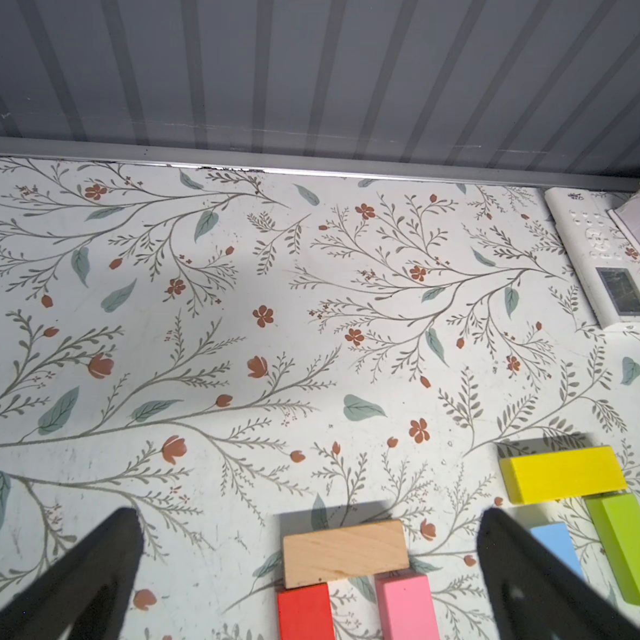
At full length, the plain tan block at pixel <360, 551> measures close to 2.9in.
